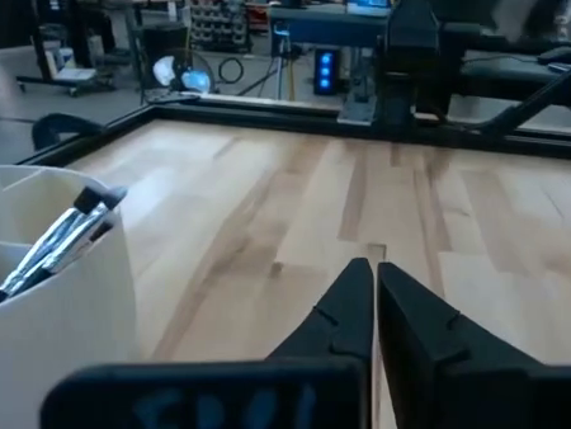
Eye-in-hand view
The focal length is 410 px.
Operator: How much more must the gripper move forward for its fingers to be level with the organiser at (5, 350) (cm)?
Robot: about 2 centimetres
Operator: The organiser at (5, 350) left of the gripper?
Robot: yes
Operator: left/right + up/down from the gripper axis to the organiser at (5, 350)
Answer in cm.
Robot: left 13 centimetres; down 4 centimetres
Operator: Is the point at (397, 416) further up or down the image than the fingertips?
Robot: down
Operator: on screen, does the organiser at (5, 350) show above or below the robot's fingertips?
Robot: below
